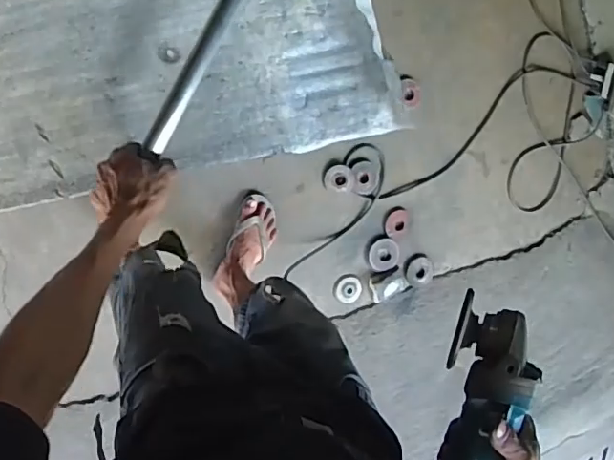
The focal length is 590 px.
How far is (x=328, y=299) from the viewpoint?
1.498 m

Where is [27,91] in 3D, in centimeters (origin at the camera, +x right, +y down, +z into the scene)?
(-34.9, -17.5, 66.4)

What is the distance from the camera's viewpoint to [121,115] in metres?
0.701

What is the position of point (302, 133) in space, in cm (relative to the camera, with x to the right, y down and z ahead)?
(-0.5, -12.4, 76.2)

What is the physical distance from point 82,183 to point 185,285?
0.191 m

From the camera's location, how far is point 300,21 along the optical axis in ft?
2.387

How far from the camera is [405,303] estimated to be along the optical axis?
5.094 feet

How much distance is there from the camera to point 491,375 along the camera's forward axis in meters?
0.520

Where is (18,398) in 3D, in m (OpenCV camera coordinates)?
(-0.196, 0.126, 0.369)

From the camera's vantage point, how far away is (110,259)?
535 millimetres

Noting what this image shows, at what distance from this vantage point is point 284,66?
2.425 feet

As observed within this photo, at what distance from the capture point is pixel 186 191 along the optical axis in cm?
136.7

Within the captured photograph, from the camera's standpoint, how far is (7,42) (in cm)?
64.7

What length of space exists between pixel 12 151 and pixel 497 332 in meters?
0.615

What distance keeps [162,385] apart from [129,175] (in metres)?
0.222
